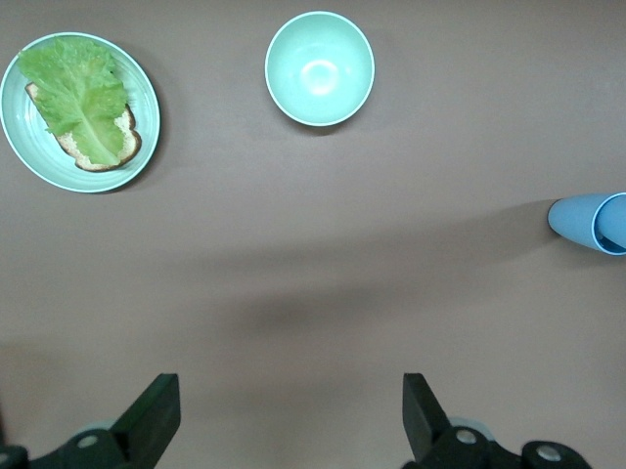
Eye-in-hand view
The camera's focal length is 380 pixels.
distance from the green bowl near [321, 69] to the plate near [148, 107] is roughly 0.237m
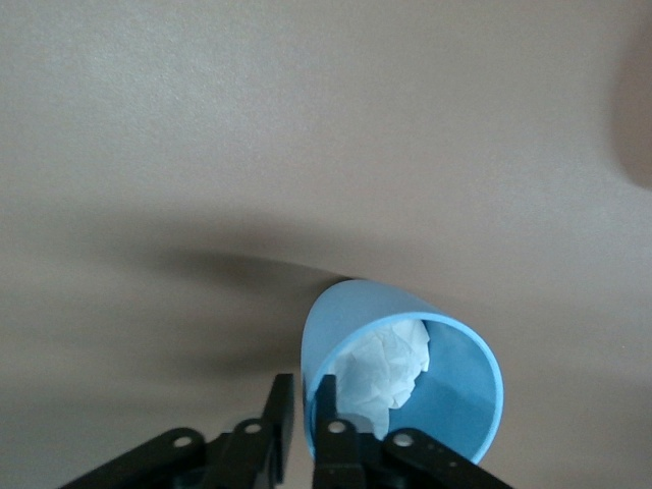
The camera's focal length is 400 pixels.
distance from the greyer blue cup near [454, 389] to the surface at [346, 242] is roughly 0.100m
